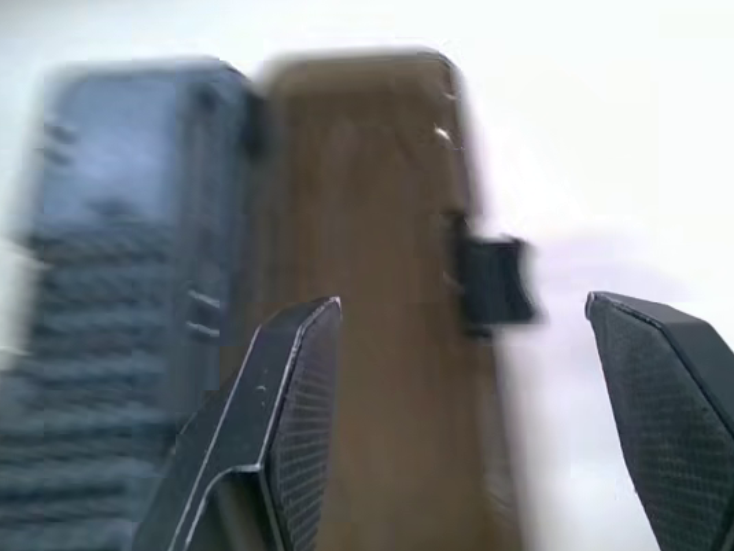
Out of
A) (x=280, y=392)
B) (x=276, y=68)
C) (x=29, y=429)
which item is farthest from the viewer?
(x=276, y=68)

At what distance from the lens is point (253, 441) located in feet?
0.202

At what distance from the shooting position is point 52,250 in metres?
0.193

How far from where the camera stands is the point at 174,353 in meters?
0.179

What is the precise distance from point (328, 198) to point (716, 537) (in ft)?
0.560

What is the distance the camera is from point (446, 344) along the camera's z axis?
186 millimetres

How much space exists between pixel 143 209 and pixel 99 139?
0.038m

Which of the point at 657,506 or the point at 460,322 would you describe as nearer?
the point at 657,506

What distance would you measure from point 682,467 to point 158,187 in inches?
7.41

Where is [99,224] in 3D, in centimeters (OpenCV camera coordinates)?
(-9.6, -1.8, 19.7)

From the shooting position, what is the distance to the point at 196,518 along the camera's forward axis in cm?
5.5

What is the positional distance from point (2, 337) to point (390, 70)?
18.2 cm

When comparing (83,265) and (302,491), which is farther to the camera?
(83,265)

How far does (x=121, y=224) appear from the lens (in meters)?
0.197

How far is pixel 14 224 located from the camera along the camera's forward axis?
0.208m

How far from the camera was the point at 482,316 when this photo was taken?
19.0 cm

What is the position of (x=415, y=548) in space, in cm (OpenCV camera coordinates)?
(1.4, 8.2, 16.0)

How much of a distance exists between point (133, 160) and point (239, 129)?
4.1 cm

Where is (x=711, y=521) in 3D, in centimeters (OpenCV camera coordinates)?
(4.1, 2.9, 6.2)

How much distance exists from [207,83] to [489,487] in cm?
18.1

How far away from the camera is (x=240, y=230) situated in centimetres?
20.0

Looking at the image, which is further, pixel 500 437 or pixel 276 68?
pixel 276 68

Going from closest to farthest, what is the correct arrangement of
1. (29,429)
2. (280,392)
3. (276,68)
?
1. (280,392)
2. (29,429)
3. (276,68)
